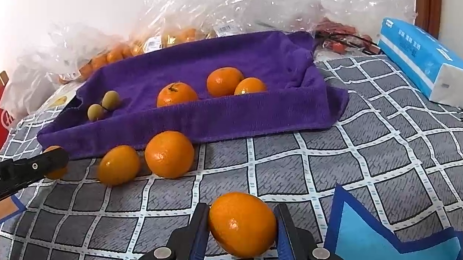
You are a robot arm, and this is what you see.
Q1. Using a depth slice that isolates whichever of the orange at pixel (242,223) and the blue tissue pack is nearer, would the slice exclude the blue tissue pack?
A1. yes

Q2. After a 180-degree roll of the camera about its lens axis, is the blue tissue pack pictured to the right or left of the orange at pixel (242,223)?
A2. left

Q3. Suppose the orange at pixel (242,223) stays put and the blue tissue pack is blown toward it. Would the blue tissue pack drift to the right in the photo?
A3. no

